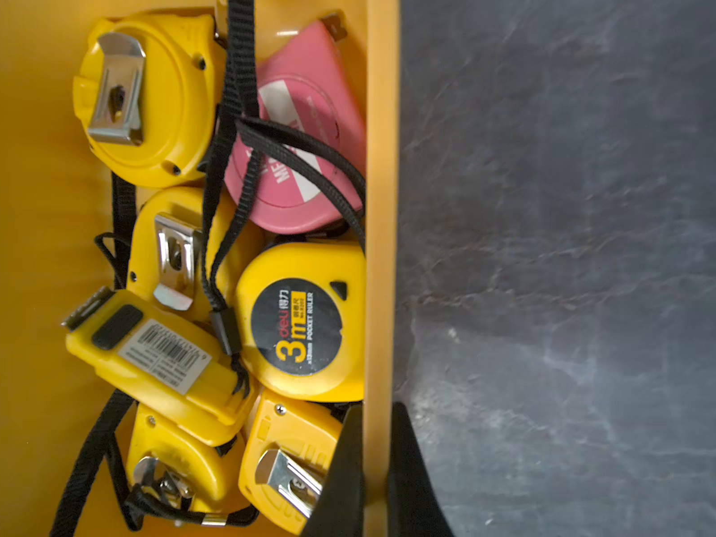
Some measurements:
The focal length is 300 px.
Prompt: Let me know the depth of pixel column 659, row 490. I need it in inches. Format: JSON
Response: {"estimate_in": 4.6}

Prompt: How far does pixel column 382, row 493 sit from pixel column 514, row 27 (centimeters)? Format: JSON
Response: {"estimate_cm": 14.2}

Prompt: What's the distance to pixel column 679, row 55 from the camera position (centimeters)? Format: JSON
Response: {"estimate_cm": 9.2}

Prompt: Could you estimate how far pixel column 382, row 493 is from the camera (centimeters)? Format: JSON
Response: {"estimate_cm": 6.8}

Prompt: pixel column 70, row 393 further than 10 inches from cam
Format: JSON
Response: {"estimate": false}

